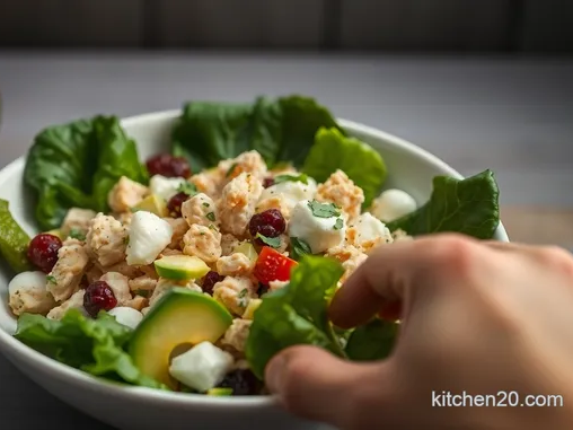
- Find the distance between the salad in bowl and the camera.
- 61.1 cm
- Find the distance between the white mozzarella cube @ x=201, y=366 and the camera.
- 55.3 cm
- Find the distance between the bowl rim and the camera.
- 54.6 cm
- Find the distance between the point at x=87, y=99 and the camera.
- 88.7 cm
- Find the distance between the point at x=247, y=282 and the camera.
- 59.5 cm
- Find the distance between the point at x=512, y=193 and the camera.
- 78.2 cm
